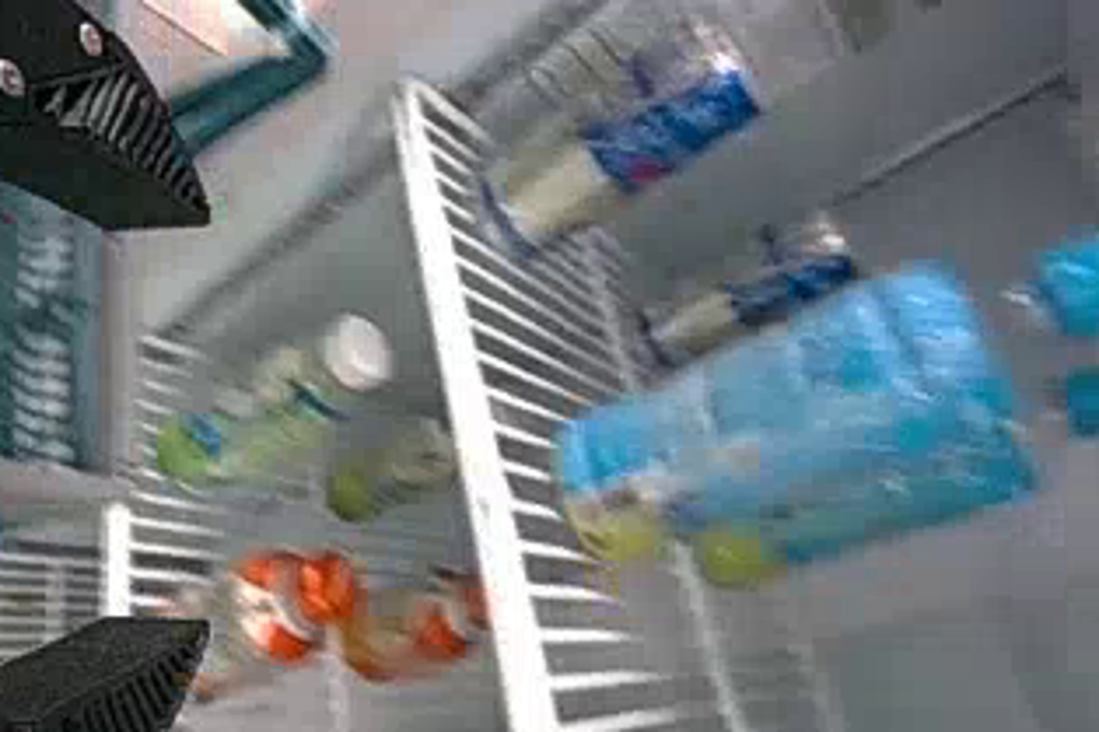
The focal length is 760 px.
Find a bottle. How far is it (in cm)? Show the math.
Location: (376, 481)
Endpoints: (380, 453), (405, 503)
Size in the image = √((405 - 380)² + (503 - 453)²) = 56 px
Actual size ≈ 4.4 cm
Distance from the camera = focal length × actual size / size in the image = 760 × 4.4 / 56 = 59.7 cm
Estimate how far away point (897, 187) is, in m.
0.544
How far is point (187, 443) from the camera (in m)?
0.486
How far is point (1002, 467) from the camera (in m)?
0.341
